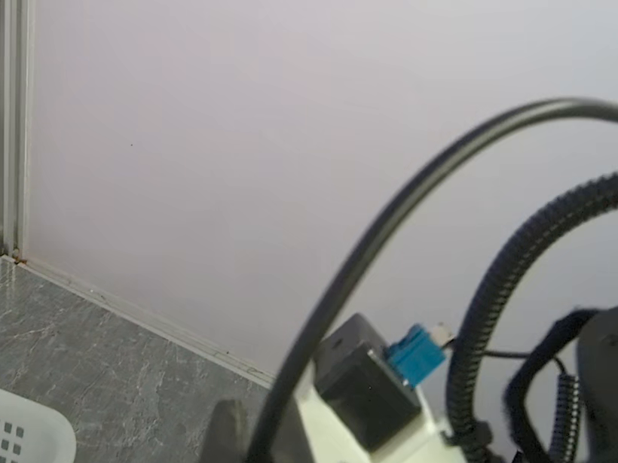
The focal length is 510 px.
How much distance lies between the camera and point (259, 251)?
2.101 ft

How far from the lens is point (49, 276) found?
0.697m

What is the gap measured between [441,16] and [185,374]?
1.511 ft

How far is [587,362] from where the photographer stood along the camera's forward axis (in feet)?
0.603

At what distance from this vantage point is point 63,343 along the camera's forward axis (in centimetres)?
59.5

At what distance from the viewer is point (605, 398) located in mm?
173

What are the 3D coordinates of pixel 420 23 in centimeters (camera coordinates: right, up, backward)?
(10.9, 19.3, -49.5)

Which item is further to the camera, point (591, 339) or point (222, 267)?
point (222, 267)

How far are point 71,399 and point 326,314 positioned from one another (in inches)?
21.23

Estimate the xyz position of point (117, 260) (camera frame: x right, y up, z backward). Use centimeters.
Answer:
(-27.0, -3.7, -70.3)

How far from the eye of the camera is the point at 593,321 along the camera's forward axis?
0.195 metres

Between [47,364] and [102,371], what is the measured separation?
2.44 inches

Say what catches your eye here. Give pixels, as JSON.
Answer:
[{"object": "black cable", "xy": [529, 117]}]

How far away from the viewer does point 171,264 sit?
2.239 ft

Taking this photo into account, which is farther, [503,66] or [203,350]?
[203,350]

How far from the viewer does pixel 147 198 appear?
2.135ft

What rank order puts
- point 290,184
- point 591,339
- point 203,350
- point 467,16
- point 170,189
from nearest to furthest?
1. point 591,339
2. point 467,16
3. point 290,184
4. point 170,189
5. point 203,350

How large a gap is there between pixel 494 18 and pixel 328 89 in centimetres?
17.0
